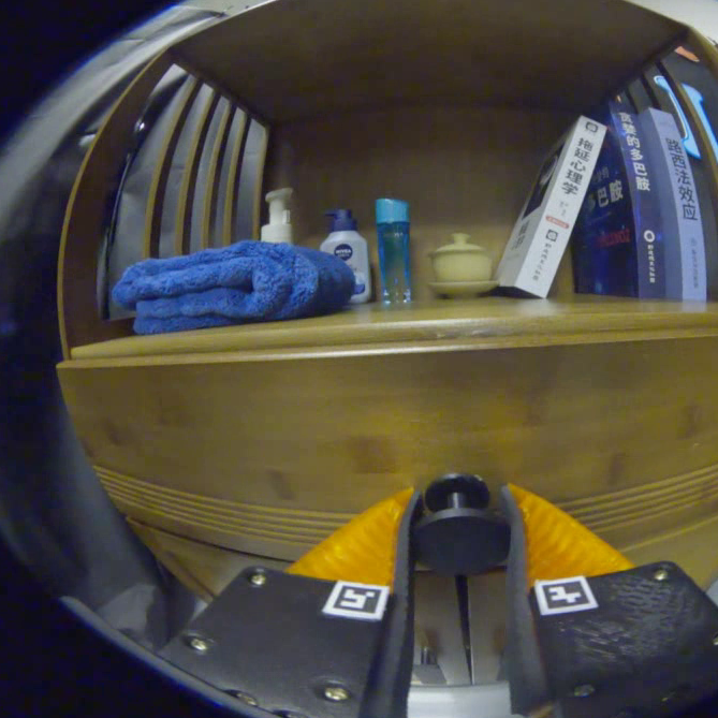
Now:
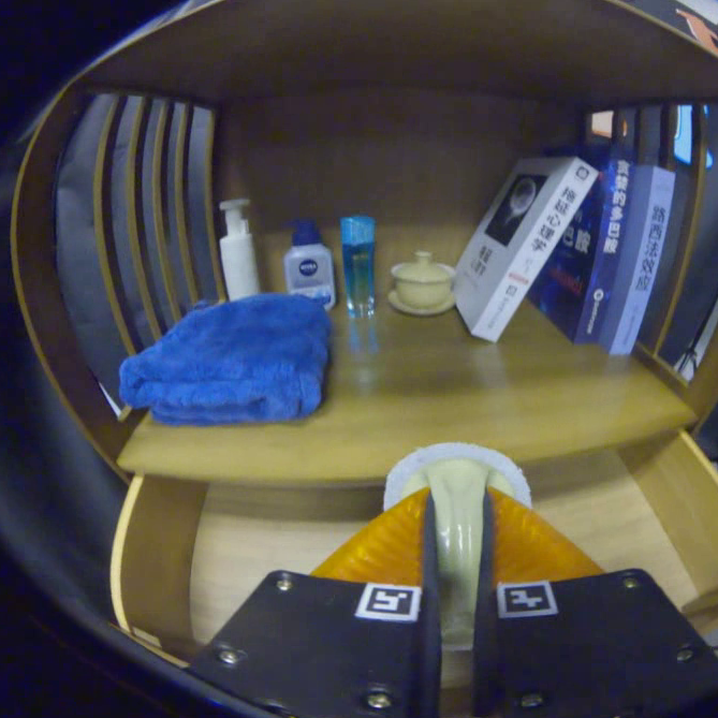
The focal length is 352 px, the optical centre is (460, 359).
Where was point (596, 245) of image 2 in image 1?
[628, 186]
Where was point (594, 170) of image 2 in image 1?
[602, 125]
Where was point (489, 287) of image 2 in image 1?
[529, 241]
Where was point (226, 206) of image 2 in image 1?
[271, 196]
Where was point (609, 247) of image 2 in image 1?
[641, 185]
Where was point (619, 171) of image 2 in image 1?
[623, 120]
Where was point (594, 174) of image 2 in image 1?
[603, 128]
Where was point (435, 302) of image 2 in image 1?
[474, 275]
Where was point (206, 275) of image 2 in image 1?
hidden
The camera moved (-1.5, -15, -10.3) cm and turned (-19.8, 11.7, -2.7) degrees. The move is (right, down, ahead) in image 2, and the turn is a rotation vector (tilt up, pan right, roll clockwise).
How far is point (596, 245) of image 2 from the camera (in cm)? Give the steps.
Same point in image 1: (628, 186)
Lens distortion: too large to triangulate
Depth ≈ 33.7 cm
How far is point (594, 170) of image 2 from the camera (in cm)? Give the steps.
Same point in image 1: (602, 125)
Lens distortion: too large to triangulate
Depth ≈ 30.0 cm
